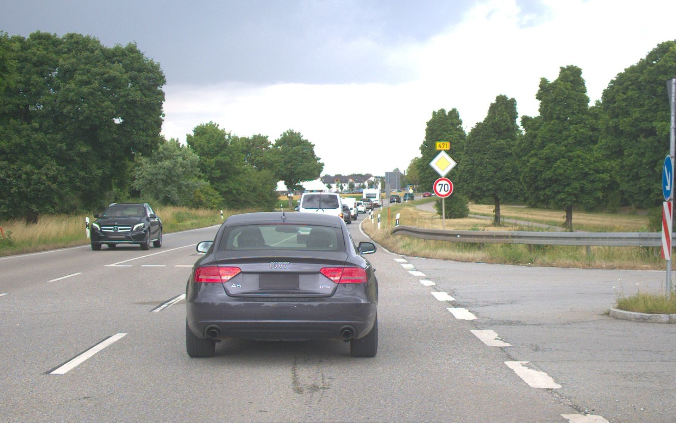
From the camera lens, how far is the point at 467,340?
13368mm

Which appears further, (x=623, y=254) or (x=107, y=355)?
(x=623, y=254)

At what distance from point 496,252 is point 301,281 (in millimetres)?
20750

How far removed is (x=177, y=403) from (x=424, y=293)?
1128 cm

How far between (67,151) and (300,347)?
5075 cm

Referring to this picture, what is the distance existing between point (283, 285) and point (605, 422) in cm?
326

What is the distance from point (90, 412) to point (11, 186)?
51.9 metres

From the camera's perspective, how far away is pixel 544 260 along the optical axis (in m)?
28.4

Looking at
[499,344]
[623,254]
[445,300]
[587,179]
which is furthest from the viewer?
[587,179]

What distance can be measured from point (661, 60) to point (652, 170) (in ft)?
17.0

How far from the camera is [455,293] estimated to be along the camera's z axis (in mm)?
20013

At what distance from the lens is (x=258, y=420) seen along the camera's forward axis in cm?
836

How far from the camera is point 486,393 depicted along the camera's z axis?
9.50 metres

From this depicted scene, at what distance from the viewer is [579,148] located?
73.0m

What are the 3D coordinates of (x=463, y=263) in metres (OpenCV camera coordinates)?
(3.13, 1.37, 29.47)

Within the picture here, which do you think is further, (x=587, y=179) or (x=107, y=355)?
(x=587, y=179)

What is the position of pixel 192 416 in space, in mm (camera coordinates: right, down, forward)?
(-1023, 1479, 8608)

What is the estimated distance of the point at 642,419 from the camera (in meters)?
8.48

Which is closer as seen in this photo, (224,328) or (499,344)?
(224,328)

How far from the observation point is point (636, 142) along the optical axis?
184 ft

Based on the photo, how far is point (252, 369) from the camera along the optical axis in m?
10.9

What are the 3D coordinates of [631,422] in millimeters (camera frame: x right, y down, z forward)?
(2049, 1483, 8363)

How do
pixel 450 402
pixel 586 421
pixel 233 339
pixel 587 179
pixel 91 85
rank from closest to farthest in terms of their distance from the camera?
pixel 586 421 < pixel 450 402 < pixel 233 339 < pixel 91 85 < pixel 587 179
